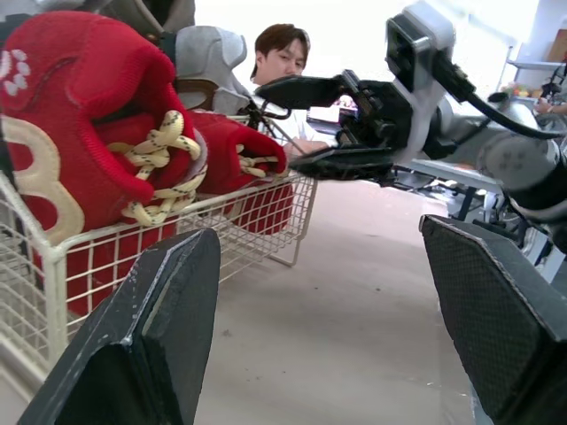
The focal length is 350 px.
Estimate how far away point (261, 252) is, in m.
0.391
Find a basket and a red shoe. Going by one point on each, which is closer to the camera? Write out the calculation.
Basket: pixel (24, 279), depth ≈ 17.8 cm
Red shoe: pixel (89, 70), depth ≈ 13.2 cm
Compare the depths: 13.2 < 17.8
Closer to the camera: red shoe
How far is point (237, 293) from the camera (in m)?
0.320
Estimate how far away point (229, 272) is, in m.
0.351
